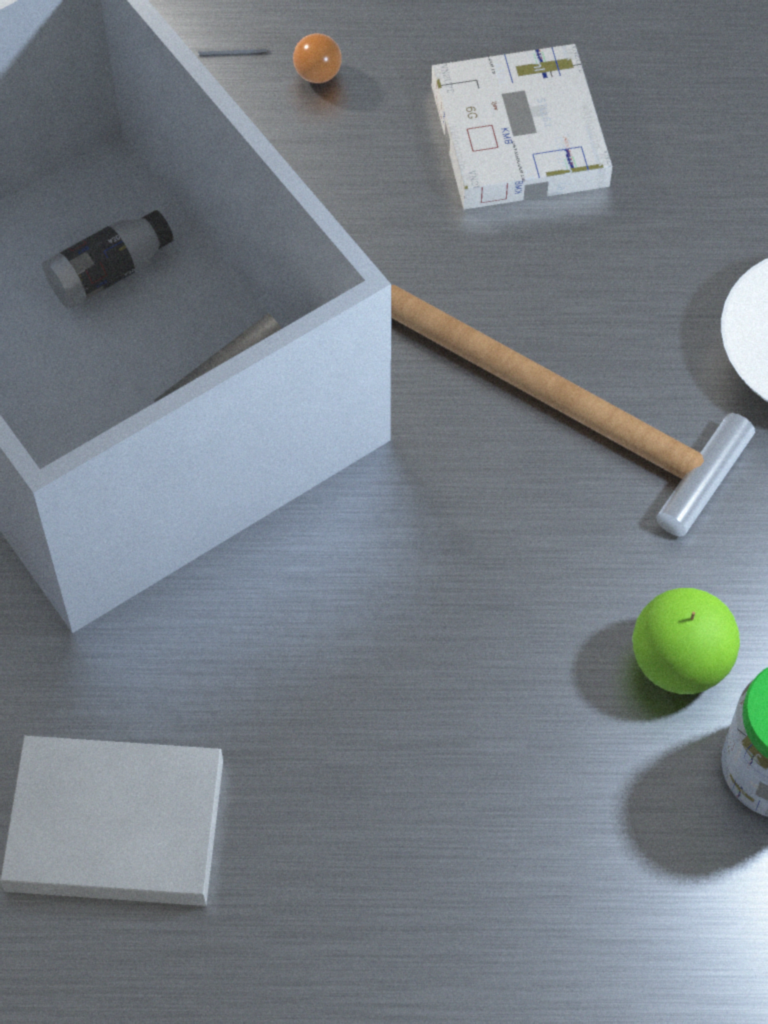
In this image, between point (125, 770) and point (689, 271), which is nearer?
point (125, 770)

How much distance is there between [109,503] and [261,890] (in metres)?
0.301

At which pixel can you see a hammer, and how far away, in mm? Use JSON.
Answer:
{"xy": [591, 410], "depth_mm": 1794}

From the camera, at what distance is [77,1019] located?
157.8cm

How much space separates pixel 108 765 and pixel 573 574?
0.391 m

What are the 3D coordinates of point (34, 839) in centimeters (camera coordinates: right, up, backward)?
(-25.3, -23.7, -161.7)

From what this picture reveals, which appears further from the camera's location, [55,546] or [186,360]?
[186,360]

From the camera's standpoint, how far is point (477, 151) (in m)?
1.913

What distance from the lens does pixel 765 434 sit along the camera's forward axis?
1.811m

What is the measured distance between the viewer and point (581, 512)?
1.776m

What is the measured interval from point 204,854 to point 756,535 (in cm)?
50.5

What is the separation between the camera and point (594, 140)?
6.295ft

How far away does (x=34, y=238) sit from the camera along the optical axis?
6.239 feet

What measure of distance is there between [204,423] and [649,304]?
45.5cm

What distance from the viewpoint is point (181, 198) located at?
1.904 metres

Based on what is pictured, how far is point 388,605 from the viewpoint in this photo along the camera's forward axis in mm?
1736

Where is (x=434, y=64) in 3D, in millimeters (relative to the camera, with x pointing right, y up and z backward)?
(45, 399, -1997)
